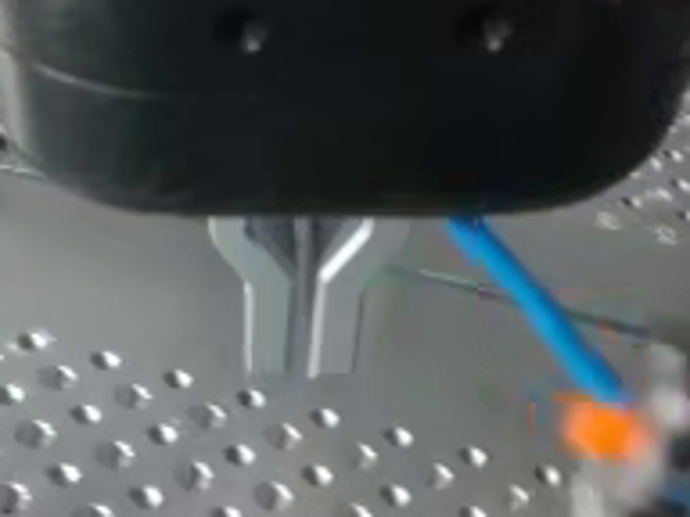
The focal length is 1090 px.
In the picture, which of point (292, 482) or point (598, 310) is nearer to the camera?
point (292, 482)

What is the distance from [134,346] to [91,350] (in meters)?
0.01

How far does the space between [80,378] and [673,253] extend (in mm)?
215

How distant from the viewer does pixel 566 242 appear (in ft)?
1.25

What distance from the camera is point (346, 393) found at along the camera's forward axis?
29.8cm

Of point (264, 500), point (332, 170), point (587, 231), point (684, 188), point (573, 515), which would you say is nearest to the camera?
point (332, 170)

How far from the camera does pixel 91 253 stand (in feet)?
1.03

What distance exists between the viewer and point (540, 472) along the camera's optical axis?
11.70 inches

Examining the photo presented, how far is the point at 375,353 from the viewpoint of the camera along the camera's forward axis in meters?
0.31

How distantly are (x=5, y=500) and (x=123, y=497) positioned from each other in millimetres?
27

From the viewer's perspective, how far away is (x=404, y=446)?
0.946 ft

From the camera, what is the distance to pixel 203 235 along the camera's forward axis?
0.33 meters

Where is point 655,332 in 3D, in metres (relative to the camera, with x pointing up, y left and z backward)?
(-0.023, -0.096, -0.354)

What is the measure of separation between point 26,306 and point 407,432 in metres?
0.11

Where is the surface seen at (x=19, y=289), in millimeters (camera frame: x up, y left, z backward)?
(-8, 90, -295)

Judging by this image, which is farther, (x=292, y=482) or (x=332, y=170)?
(x=292, y=482)

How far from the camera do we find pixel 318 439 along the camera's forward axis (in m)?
0.28
